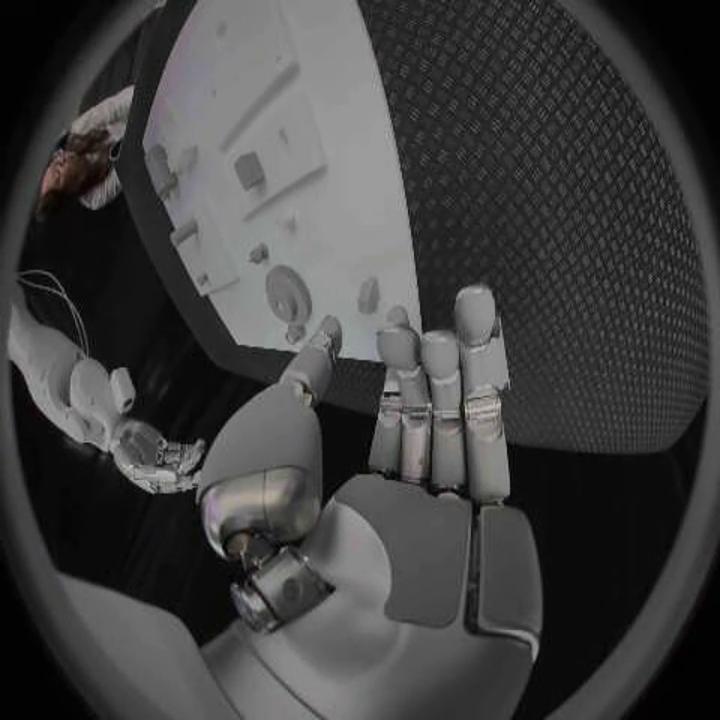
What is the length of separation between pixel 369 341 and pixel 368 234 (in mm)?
94

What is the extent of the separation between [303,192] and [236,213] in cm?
9.6

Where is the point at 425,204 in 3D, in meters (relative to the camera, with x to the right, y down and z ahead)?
(0.043, -0.084, 0.118)

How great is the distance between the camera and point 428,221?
0.124 metres

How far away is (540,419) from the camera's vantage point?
17.2 cm

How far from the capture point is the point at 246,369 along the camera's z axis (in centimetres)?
47.5

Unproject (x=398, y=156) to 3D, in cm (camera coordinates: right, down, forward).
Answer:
(2.3, -10.4, 10.4)

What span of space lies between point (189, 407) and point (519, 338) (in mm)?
1400

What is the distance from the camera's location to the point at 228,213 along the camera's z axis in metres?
0.176

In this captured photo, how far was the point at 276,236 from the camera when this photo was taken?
177 millimetres

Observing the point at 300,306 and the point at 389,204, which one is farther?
the point at 300,306

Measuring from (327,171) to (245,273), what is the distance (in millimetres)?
170

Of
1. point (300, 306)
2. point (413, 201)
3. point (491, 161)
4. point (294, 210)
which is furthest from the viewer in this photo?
point (300, 306)

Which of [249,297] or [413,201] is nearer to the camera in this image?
[413,201]

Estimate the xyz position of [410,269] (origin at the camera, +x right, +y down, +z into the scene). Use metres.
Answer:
(0.037, -0.056, 0.148)

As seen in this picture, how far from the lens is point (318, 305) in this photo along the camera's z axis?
214 millimetres

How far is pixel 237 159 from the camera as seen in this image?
0.358 feet

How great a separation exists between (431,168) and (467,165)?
0.023 metres

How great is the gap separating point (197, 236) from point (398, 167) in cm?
27.7

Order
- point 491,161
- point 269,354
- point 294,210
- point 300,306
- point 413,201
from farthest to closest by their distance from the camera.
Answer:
point 269,354, point 300,306, point 294,210, point 413,201, point 491,161

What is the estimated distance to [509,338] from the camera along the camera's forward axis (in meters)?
0.145

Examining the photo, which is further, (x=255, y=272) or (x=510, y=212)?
(x=255, y=272)

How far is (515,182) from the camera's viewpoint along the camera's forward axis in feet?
0.271
